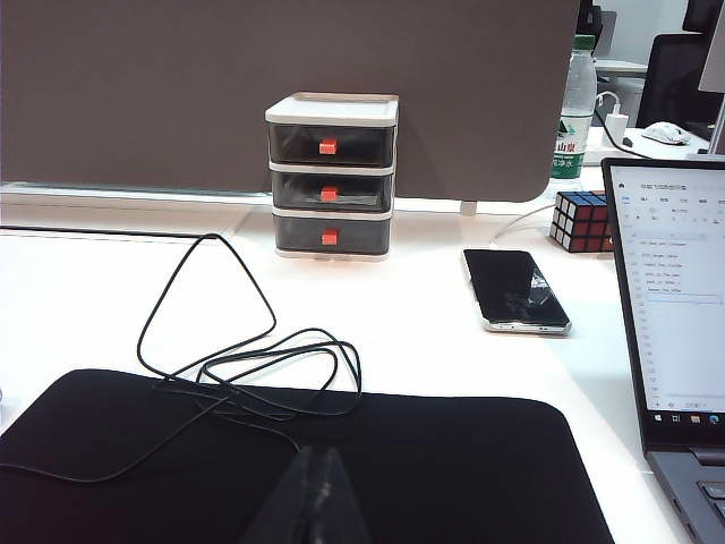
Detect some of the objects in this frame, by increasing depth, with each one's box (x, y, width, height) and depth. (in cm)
black desk mat: [0, 371, 613, 173], 30.5 cm
black cable: [0, 226, 362, 258], 32.7 cm
gray laptop: [603, 159, 122, 385], 37.3 cm
black smartphone: [463, 249, 108, 85], 49.5 cm
small drawer organizer: [265, 93, 133, 163], 53.9 cm
rubik's cube: [549, 192, 64, 61], 60.2 cm
plastic water bottle: [552, 35, 45, 144], 73.7 cm
white power adapter: [597, 91, 32, 56], 96.7 cm
white computer mouse: [642, 121, 48, 24], 115.6 cm

